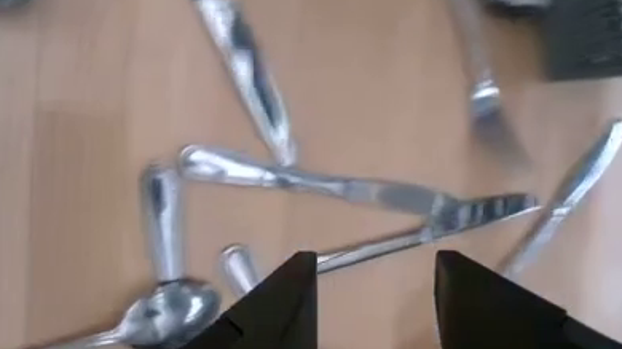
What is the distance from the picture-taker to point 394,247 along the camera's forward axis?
1.185 ft

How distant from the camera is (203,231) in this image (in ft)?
1.017

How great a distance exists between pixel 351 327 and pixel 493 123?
185 mm

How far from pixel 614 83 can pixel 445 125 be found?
18.1cm

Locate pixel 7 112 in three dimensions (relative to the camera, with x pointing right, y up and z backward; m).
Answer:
(-0.155, 0.032, -0.269)

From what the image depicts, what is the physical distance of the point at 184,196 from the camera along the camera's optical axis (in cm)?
30.4

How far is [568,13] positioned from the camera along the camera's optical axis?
0.366 metres

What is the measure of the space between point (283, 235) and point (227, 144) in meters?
0.067

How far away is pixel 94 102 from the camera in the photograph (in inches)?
11.19

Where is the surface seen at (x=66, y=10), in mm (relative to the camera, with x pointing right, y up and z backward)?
(-128, 86, -277)

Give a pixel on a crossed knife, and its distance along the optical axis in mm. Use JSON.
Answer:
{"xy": [418, 228], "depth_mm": 368}

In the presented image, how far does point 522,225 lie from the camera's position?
0.406 meters

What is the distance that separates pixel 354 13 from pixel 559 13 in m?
0.155

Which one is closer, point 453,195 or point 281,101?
point 281,101

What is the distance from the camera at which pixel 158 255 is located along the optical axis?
29.9 cm

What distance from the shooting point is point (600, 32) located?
35.0 centimetres

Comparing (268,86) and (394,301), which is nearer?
(268,86)

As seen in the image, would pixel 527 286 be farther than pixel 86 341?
Yes
